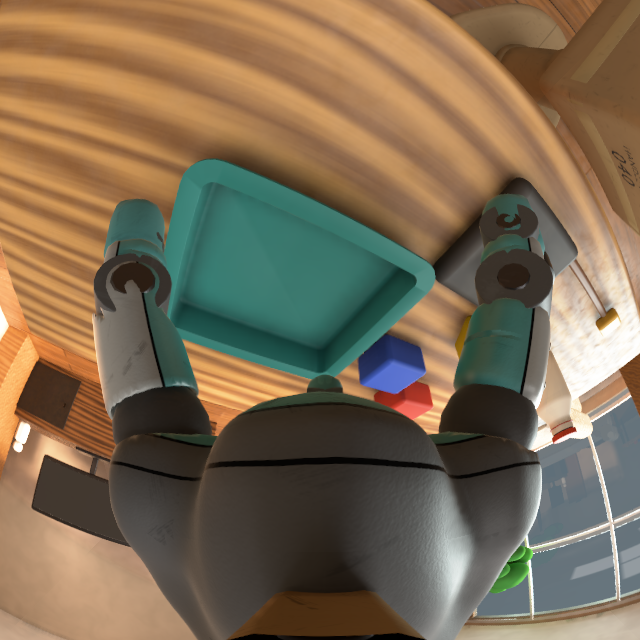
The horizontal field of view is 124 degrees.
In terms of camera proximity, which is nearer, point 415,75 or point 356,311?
point 415,75

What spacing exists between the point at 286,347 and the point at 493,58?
1.595ft

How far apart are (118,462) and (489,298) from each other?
0.092m

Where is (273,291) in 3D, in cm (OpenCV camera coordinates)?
(-6.6, -4.0, 41.3)

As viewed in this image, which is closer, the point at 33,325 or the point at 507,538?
the point at 507,538

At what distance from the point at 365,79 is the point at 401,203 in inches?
5.76

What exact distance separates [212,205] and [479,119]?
31.3cm

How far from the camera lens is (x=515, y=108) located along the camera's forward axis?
210 mm

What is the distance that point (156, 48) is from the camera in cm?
16.8

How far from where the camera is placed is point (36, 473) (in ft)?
6.097

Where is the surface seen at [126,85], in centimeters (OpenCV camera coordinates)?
(-20.1, -24.4, 19.1)

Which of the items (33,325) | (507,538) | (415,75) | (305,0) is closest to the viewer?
(507,538)

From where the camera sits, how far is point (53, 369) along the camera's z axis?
2090mm

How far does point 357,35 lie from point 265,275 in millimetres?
310

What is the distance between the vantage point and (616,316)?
0.398m

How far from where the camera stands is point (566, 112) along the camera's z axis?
0.240m

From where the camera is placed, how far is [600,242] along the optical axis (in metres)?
0.319

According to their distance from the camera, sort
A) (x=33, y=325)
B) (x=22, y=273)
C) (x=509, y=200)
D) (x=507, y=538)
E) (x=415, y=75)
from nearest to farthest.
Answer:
1. (x=507, y=538)
2. (x=509, y=200)
3. (x=415, y=75)
4. (x=22, y=273)
5. (x=33, y=325)

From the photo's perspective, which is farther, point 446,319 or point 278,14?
point 446,319

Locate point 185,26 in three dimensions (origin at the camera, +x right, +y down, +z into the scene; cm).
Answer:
(-12.6, -27.5, 15.7)

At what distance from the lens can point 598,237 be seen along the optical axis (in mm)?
313

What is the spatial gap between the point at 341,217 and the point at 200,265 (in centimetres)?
21.3

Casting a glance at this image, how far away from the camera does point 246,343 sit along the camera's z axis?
0.442 metres
